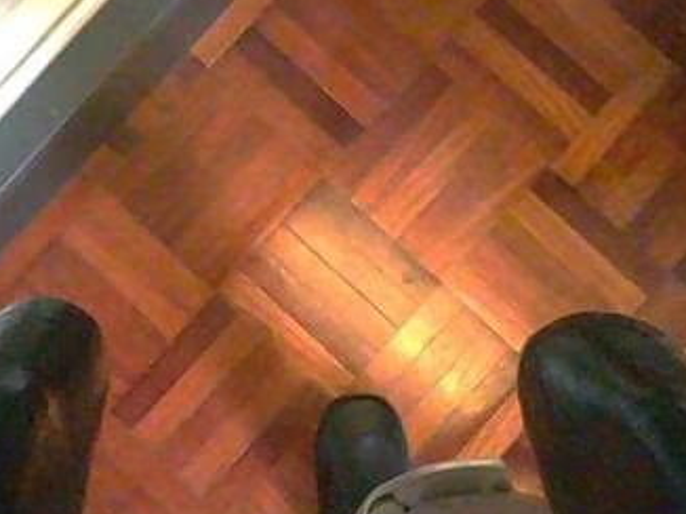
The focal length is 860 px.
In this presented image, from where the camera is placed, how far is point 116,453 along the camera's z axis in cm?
64.3

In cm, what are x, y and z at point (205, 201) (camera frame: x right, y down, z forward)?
(-10.8, -4.4, 66.9)

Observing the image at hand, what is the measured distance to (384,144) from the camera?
68.5 centimetres

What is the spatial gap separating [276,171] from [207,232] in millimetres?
72

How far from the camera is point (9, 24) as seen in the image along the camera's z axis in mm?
519

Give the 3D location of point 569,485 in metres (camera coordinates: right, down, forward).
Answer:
(0.024, 0.025, 0.094)

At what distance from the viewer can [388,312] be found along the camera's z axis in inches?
26.50

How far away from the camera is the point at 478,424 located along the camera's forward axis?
0.669m

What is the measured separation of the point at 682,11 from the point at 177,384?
49.2 cm

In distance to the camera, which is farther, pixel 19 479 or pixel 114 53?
pixel 114 53

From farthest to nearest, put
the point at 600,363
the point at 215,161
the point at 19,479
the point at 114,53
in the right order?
1. the point at 215,161
2. the point at 114,53
3. the point at 600,363
4. the point at 19,479

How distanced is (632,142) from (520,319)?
164 mm

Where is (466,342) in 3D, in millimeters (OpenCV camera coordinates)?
(94, 66, 675)

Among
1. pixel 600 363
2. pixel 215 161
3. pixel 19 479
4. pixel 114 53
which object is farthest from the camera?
pixel 215 161

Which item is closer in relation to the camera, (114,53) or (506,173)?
(114,53)

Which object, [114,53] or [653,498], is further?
[114,53]

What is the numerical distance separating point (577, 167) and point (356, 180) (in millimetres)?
172

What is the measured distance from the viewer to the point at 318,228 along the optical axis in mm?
675

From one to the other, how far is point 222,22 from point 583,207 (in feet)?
1.045

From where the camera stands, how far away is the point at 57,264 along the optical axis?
25.70 inches

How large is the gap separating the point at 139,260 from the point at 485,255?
26.8 centimetres

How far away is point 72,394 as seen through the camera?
84 mm

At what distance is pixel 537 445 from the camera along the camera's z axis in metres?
0.104
